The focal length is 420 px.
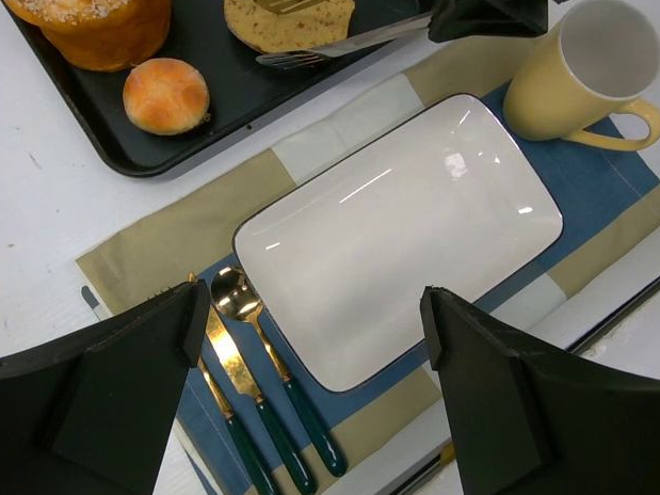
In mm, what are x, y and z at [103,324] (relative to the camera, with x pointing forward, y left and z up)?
(101, 55, -19)

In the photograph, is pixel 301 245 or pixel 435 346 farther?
pixel 301 245

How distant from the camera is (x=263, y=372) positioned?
1.091 ft

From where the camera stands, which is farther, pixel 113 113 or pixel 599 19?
pixel 113 113

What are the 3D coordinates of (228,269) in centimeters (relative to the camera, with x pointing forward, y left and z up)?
(33.4, 8.1, -1.8)

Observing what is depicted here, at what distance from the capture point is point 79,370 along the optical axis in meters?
0.08

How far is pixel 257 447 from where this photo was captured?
1.066ft

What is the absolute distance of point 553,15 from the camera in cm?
41.5

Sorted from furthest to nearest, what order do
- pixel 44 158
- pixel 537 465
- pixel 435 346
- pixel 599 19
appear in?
pixel 44 158 > pixel 599 19 > pixel 435 346 > pixel 537 465

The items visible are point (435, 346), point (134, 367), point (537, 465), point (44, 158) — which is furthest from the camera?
point (44, 158)

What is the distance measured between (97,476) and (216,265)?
10.22 inches

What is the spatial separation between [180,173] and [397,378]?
24.7 cm

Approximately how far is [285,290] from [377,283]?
7.4cm

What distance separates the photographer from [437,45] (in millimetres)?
396

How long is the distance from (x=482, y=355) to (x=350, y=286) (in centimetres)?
23.5

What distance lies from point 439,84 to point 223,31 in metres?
0.20

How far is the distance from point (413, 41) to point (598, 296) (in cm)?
29.0

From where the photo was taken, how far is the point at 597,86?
1.109 ft

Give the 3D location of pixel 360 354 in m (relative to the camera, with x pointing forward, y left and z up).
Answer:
(0.323, -0.024, -0.083)

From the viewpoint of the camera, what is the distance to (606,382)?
65mm

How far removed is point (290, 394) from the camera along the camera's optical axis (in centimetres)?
33.0

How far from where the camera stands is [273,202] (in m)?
0.33

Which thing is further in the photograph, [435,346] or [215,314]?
[215,314]
